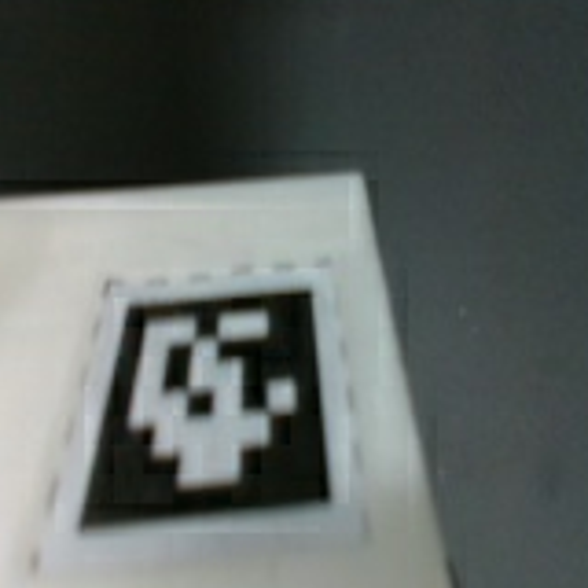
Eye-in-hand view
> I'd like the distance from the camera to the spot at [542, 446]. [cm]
Roughly 15.6 centimetres from the viewpoint.
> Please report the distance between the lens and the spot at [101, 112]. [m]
Roughly 0.119 metres.
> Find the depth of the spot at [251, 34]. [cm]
Around 11.8 centimetres.
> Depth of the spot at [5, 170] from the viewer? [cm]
It's 12.0 centimetres away.
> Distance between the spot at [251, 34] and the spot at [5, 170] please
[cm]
Close to 5.3 centimetres.
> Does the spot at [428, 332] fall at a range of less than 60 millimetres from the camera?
No.
